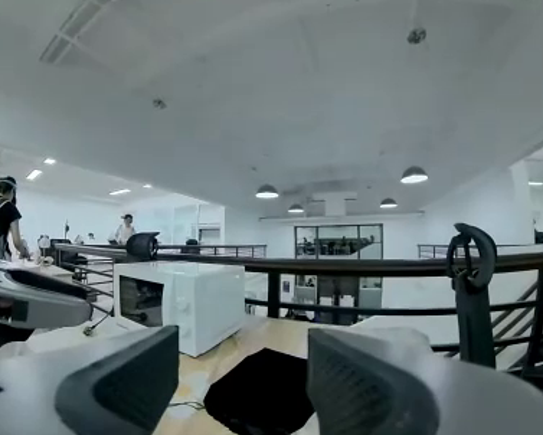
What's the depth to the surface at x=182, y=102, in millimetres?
Close to 2950mm.
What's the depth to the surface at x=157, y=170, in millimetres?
Close to 3551mm.
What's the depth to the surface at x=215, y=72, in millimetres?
Close to 2569mm.
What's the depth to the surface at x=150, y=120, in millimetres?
Close to 2839mm.
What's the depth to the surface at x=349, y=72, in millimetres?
Close to 2699mm.
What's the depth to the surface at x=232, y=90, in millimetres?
Close to 2918mm.
